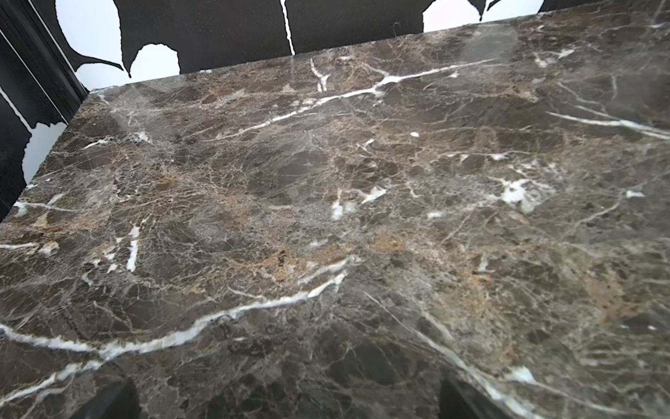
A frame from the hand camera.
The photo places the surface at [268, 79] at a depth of 347mm.
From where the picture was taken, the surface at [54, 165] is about 269mm away.
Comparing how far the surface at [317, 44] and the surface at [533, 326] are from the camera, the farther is the surface at [317, 44].
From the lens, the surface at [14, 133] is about 295mm away.
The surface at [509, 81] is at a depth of 315mm.
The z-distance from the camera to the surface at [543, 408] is 151mm.
